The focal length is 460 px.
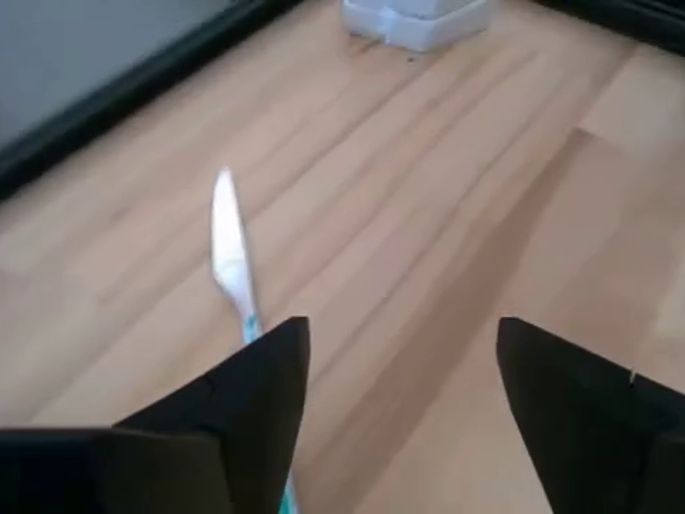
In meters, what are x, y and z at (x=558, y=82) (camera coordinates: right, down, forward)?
(0.155, -0.125, 0.323)

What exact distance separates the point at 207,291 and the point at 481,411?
154 mm

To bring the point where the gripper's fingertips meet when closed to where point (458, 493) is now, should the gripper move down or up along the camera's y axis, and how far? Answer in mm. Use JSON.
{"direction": "down", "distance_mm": 81}

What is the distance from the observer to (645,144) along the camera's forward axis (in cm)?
28.7

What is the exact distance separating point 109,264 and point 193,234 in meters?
0.049

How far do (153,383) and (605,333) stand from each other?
0.743ft

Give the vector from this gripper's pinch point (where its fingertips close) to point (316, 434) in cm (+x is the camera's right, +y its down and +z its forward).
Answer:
(-2.7, 6.1, 10.3)

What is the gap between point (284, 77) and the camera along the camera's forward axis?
34.4cm

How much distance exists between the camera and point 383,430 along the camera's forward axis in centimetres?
21.0

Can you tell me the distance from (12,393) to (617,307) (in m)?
0.308

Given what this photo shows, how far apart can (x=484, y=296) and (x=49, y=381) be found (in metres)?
0.225

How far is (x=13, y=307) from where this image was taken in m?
0.259

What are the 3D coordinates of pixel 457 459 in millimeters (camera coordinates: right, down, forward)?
(51, 89, 201)

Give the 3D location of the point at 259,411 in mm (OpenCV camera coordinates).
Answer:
(-13, 24, 72)

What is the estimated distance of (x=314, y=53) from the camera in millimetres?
357

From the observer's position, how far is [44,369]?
0.239 meters

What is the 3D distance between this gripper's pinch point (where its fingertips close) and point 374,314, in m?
0.131

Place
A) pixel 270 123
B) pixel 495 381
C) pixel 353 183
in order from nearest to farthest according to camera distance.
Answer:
pixel 495 381 < pixel 353 183 < pixel 270 123

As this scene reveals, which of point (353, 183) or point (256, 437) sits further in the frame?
point (353, 183)

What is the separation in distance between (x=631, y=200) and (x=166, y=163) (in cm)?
29.1

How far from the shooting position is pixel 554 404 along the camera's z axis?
79 mm

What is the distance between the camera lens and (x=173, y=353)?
238 millimetres

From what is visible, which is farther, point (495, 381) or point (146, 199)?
point (146, 199)

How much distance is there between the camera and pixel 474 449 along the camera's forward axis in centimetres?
20.3

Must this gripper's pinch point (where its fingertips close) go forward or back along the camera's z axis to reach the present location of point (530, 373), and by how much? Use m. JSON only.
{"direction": "back", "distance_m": 0.021}

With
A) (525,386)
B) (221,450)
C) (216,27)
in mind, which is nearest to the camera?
(221,450)

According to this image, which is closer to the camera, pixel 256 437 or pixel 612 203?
pixel 256 437
